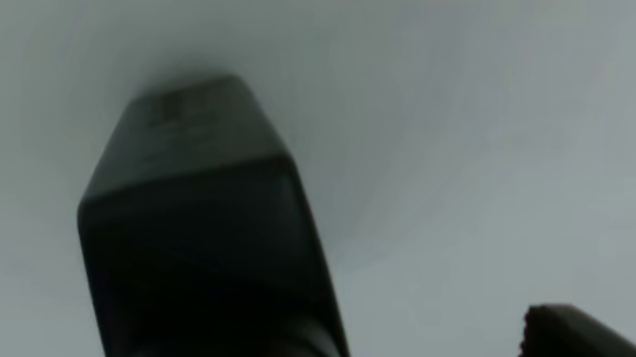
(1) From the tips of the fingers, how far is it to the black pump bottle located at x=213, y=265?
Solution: 0.6 inches.
